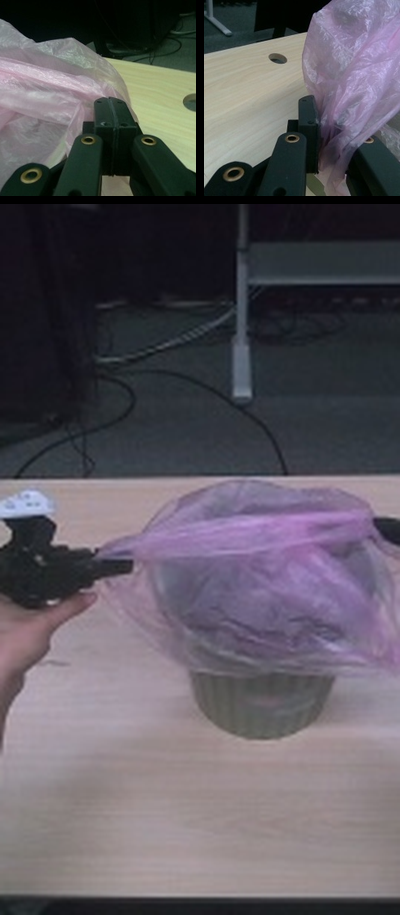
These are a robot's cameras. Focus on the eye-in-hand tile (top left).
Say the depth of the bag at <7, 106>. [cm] Roughly 16.1 centimeters.
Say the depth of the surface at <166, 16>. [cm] Roughly 159.2 centimeters.
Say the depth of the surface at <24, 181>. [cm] Roughly 5.2 centimeters.
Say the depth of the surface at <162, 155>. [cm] Roughly 6.3 centimeters.
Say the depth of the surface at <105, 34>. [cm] Roughly 161.8 centimeters.
